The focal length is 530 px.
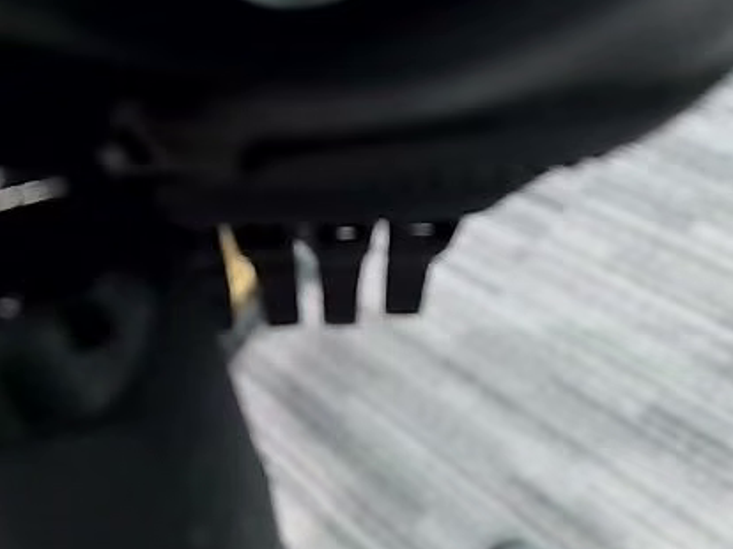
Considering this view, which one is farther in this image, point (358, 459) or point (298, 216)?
point (358, 459)

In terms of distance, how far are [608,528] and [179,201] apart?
0.56 metres

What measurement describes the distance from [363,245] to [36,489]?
0.258ft

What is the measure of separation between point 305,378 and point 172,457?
59.1cm

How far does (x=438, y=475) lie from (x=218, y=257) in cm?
53.5

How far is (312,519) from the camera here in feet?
1.89

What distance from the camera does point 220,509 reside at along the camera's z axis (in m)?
0.07

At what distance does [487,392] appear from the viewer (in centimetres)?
57.3

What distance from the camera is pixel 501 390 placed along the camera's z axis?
0.57 metres

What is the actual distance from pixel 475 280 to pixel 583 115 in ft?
1.92

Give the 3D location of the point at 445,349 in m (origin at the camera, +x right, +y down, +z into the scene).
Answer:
(0.088, 0.086, 0.604)

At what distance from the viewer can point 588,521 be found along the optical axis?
50.1 centimetres

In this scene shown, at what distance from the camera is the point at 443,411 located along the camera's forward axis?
1.896ft

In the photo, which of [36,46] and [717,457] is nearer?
[36,46]

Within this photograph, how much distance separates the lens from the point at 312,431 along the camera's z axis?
24.22 inches

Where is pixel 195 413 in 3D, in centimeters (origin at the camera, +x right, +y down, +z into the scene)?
(-2.2, 1.8, 6.7)

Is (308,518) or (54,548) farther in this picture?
(308,518)

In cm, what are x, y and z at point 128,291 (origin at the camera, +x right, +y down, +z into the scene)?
(-2.7, 0.2, 5.9)

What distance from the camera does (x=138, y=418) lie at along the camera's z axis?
61 mm

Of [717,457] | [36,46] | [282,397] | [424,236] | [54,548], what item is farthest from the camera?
[282,397]

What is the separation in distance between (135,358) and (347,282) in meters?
0.08

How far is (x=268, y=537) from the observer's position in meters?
0.08

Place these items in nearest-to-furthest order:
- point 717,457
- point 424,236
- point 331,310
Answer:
point 424,236 → point 331,310 → point 717,457
